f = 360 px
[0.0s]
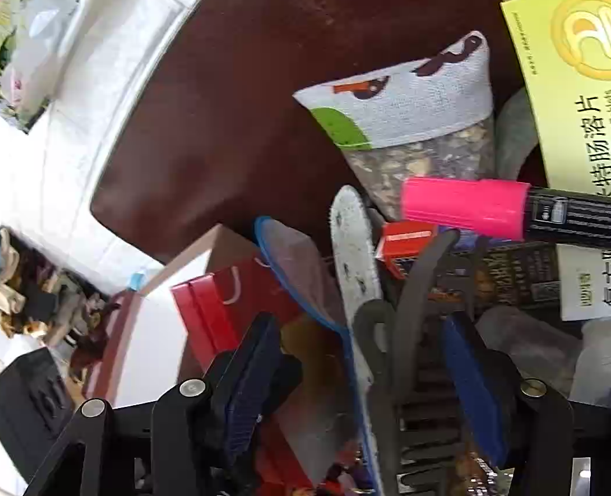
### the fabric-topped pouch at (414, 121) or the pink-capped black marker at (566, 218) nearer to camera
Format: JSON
{"value": "pink-capped black marker"}

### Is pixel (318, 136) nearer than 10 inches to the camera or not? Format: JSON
{"value": true}

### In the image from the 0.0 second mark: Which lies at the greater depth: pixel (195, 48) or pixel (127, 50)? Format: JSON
{"value": "pixel (127, 50)"}

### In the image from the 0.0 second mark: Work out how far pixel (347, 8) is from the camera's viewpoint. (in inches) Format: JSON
{"value_in": 5.5}

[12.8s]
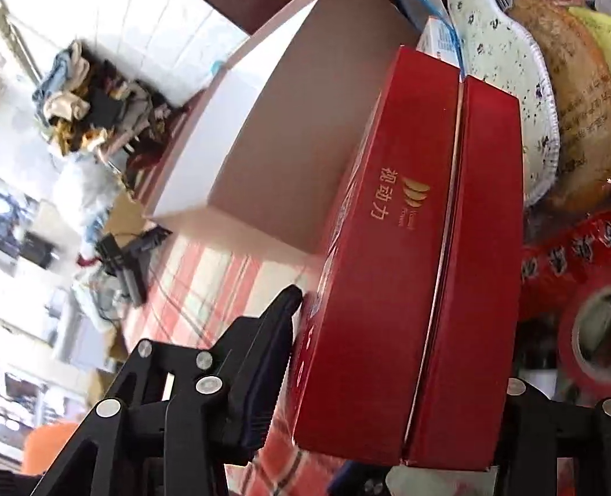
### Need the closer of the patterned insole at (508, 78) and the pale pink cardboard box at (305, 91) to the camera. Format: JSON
{"value": "patterned insole"}

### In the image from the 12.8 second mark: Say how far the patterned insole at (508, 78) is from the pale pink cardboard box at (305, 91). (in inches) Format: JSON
{"value_in": 5.6}

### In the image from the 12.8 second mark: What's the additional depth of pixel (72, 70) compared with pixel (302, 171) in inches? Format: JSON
{"value_in": 18.5}

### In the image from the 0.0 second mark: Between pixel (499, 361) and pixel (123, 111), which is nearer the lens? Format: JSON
{"value": "pixel (499, 361)"}

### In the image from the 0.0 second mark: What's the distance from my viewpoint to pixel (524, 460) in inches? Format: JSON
{"value_in": 2.1}

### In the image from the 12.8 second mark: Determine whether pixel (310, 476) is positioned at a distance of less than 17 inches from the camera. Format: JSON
{"value": true}

